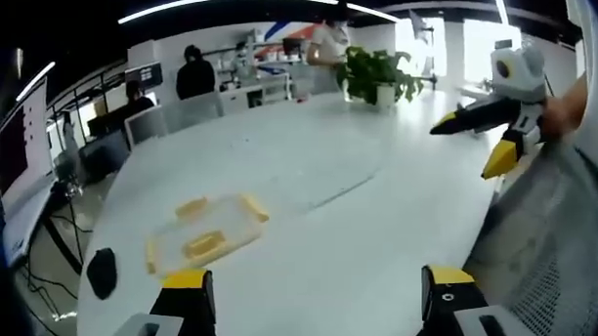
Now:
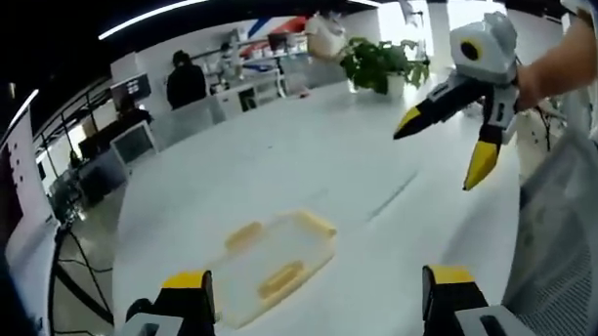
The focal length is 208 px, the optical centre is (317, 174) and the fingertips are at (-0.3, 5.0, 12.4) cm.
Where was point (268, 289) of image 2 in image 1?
[190, 251]
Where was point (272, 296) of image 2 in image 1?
[195, 258]
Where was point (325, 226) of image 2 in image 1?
[258, 210]
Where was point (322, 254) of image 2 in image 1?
[249, 233]
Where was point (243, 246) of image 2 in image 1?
[191, 217]
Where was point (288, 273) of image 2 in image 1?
[208, 241]
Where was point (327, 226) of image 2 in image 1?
[259, 210]
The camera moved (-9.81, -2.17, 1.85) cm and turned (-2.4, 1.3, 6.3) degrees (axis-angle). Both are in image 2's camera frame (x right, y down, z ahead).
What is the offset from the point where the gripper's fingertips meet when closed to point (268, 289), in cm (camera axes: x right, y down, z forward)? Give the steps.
In image 1: (190, 251)
Lens distortion: too large to triangulate
Estimated depth ≈ 19.0 cm
Right of the camera ≈ -5.2 cm
Down from the camera ≈ 12.0 cm
From the fingertips = (right, down, depth) - fingertips = (-5.2, 12.0, 19.0) - (-0.3, 5.0, 12.4) = (-4.9, 7.0, 6.6) cm
Would closing now pinch that exact spot? no
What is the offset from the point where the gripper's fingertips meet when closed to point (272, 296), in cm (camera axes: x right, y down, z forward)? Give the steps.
In image 1: (195, 258)
Lens distortion: too large to triangulate
Estimated depth ≈ 19.3 cm
Right of the camera ≈ -4.9 cm
Down from the camera ≈ 13.1 cm
From the fingertips = (right, down, depth) - fingertips = (-4.9, 13.1, 19.3) - (-0.3, 5.0, 12.4) = (-4.6, 8.1, 6.9) cm
Would closing now pinch that exact spot? no
